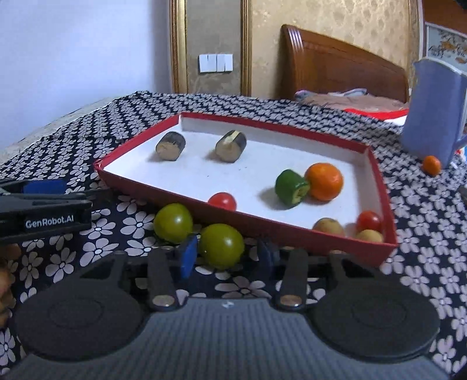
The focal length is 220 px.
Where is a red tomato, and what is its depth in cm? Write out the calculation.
Location: (219, 197)
Edge pixels: (211, 196), (236, 203)
Span in the image = sqrt((236 - 211)^2 + (203 - 196)^2) = 26 px
Actual span ≈ 2.3 cm
Depth = focal length * actual span / span in the image = 220 * 2.3 / 26 = 19.5 cm
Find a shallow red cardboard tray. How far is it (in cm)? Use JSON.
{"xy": [132, 169], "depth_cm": 27.9}
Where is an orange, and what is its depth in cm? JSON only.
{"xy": [325, 178], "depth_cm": 20.8}
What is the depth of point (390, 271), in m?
0.141
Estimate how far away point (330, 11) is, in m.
1.032
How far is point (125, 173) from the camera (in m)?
0.271
